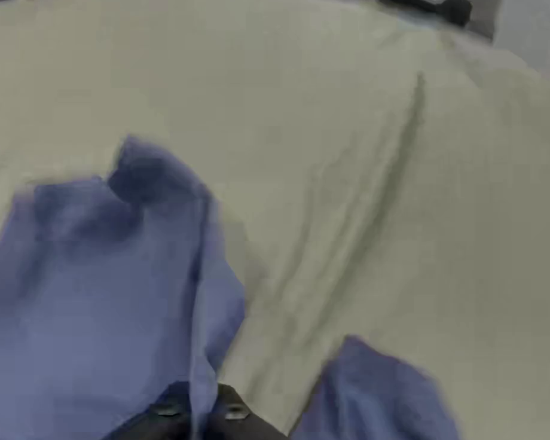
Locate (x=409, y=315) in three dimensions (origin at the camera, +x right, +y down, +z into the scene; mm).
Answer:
(83, 55, 192)

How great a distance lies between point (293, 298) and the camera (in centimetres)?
18.8

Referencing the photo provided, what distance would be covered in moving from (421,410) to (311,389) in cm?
5.6

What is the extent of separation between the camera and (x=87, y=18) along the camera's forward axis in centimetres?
45.7

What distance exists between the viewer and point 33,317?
0.438ft

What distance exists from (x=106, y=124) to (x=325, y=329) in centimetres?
24.2

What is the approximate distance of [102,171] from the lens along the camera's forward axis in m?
0.229

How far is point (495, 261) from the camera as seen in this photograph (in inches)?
9.04

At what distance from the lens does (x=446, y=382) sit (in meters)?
0.168

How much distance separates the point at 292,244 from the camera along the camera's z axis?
21.1 cm

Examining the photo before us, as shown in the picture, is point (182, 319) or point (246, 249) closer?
point (182, 319)

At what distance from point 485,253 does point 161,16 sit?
52.8 centimetres

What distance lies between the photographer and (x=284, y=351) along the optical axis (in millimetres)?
167

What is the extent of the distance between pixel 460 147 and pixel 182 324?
0.312 meters

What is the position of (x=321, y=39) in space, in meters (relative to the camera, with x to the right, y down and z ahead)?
(0.075, -0.254, 0.442)

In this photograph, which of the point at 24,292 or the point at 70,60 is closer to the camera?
the point at 24,292

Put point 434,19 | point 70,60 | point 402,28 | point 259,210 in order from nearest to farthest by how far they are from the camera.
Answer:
point 259,210 → point 70,60 → point 402,28 → point 434,19

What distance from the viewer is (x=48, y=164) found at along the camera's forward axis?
0.227m

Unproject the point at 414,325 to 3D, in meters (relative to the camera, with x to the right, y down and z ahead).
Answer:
(0.085, 0.060, 0.188)

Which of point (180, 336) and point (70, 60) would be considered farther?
point (70, 60)

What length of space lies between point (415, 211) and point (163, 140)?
20.2 cm

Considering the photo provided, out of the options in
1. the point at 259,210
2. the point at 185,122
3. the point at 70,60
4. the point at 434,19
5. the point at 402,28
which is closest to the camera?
the point at 259,210

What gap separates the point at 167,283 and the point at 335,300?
0.095 meters
